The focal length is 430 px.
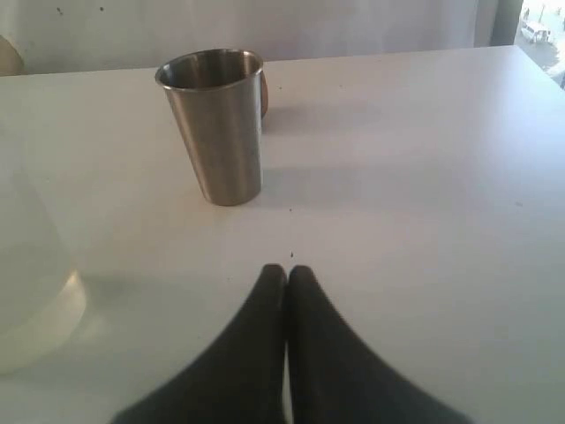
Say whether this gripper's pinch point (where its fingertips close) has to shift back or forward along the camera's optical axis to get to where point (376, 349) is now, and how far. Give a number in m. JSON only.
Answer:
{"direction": "forward", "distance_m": 0.153}

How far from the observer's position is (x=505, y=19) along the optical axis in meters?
0.728

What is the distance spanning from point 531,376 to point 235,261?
211 millimetres

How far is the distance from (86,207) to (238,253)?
17.6 centimetres

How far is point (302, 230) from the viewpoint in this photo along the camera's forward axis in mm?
370

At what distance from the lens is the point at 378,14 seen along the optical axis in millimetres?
702

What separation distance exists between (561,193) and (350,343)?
0.378m

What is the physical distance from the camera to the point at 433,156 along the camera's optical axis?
44.5cm

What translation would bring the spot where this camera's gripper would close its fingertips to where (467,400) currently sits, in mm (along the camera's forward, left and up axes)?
(122, -101, -81)

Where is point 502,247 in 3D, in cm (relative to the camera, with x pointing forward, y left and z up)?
(33.4, -16.8, -4.2)

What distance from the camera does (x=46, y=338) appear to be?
0.304m

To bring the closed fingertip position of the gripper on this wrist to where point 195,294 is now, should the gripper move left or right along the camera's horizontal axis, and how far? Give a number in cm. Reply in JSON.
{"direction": "left", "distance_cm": 6.5}

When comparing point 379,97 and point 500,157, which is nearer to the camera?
point 500,157

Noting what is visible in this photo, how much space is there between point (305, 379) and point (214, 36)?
0.735 meters

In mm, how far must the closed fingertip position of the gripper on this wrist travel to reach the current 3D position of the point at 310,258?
225

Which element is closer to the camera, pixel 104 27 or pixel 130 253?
pixel 130 253

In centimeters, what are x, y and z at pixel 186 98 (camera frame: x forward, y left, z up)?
(32.7, 7.1, 7.0)

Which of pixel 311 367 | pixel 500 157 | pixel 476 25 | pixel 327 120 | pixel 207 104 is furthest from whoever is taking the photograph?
pixel 476 25

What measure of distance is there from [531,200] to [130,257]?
1.127ft

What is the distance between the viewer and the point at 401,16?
0.703 metres

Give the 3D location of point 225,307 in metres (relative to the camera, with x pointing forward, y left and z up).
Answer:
(0.311, 0.040, -0.082)

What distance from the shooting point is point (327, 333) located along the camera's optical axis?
0.083 m

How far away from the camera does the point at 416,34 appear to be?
0.719 m

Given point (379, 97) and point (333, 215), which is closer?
point (333, 215)

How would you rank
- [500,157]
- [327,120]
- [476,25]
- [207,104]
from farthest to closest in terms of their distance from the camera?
[476,25], [327,120], [500,157], [207,104]

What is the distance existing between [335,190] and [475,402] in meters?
0.216

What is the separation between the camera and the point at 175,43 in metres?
0.743
